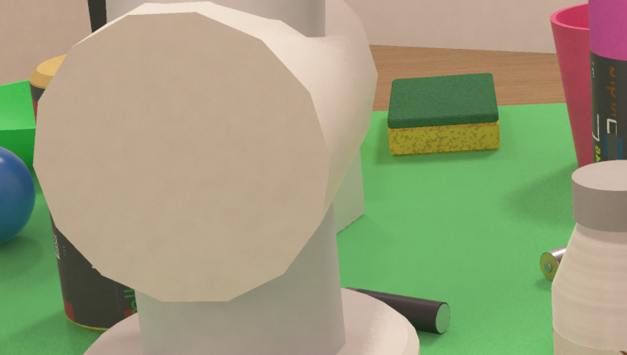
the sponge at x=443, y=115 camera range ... 869 mm
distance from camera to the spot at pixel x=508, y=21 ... 4466 mm
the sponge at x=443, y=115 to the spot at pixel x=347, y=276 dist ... 205 mm
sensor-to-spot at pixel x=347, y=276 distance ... 694 mm
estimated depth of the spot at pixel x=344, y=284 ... 686 mm
